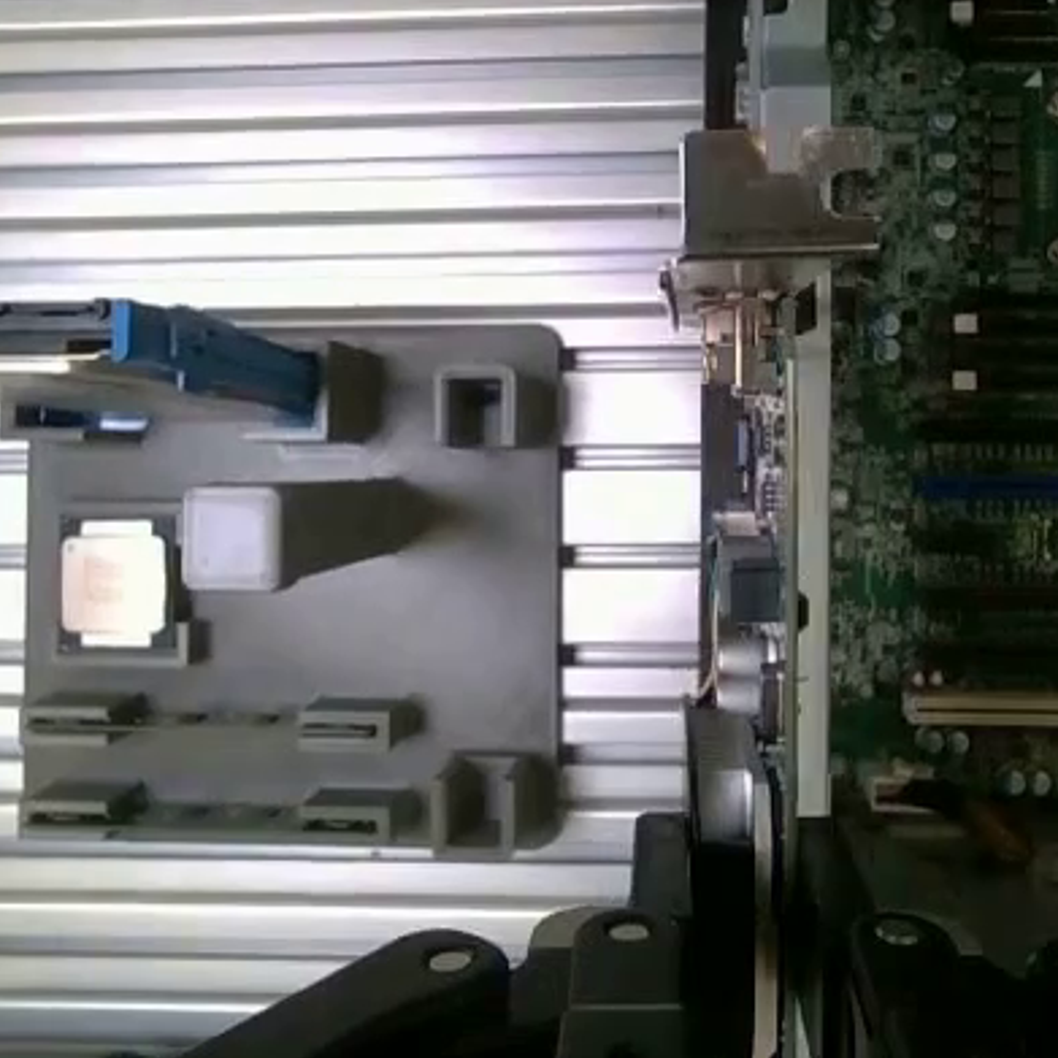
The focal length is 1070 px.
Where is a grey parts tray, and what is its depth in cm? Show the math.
Pixel: (372, 699)
Opposite edges: (27, 583), (557, 593)
Apparent span = √((557 − 27)² + (593 − 583)²) = 530 px
True span ≈ 21.7 cm
Depth = focal length × true span / apparent span = 1070 × 21.7 / 530 = 43.8 cm
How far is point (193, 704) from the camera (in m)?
0.42
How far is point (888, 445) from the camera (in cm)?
40.0
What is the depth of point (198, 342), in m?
0.30
